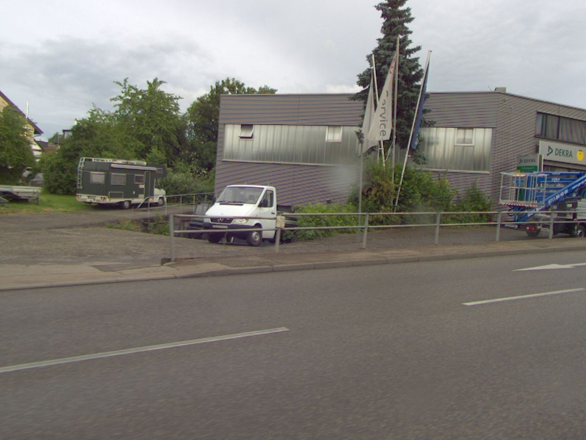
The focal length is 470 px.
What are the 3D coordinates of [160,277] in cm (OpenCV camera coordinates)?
(-219, 91, 760)

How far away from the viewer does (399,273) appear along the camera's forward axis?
8.93m

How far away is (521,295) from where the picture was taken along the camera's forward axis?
7.51 metres

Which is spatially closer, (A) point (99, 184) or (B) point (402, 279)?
(B) point (402, 279)

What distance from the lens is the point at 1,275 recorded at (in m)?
7.13

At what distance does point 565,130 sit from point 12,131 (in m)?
45.9

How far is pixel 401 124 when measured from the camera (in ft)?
74.8

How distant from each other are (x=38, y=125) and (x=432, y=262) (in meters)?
59.3

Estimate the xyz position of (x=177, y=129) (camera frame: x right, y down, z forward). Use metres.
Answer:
(-14.10, -10.63, 55.72)

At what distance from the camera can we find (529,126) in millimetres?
28486

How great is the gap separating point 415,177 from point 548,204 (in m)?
6.42

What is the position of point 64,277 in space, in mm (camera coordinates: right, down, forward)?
(-3549, 870, 7021)

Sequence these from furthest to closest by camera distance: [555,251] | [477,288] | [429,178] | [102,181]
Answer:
[102,181]
[429,178]
[555,251]
[477,288]

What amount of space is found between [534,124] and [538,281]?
78.2 ft

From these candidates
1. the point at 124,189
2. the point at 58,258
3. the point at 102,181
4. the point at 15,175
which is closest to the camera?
the point at 58,258

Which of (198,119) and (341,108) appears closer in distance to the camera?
(341,108)

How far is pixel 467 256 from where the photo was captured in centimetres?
1163

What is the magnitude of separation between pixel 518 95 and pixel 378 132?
476 inches

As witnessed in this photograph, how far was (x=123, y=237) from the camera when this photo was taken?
14191mm

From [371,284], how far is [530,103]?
2547 centimetres

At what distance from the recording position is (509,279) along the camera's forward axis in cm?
877

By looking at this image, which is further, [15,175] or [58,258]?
[15,175]

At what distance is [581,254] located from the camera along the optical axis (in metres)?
12.9
